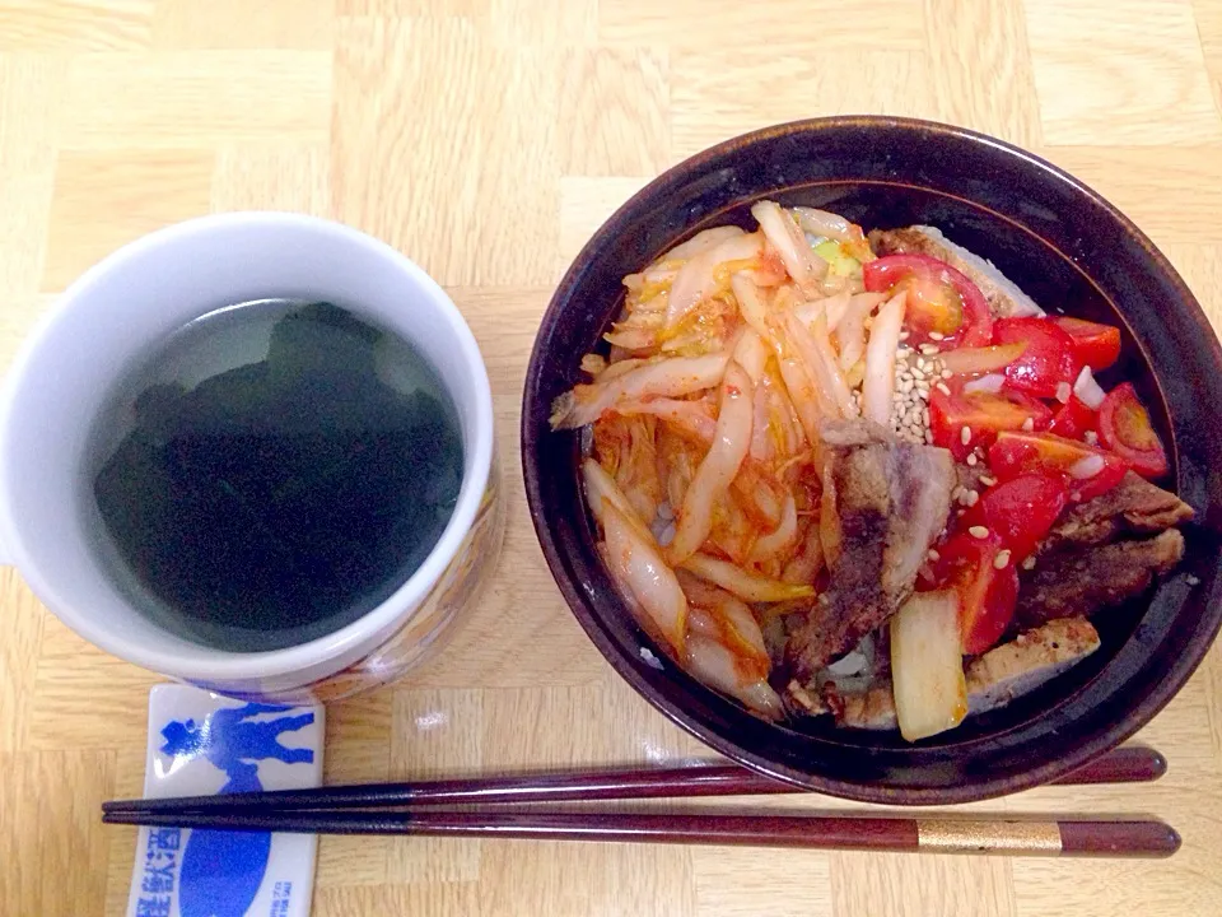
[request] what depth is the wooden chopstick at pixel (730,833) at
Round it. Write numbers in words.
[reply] twenty-five centimetres
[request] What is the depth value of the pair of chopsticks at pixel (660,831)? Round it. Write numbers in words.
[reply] twenty-five centimetres
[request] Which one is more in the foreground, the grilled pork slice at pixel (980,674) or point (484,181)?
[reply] the grilled pork slice at pixel (980,674)
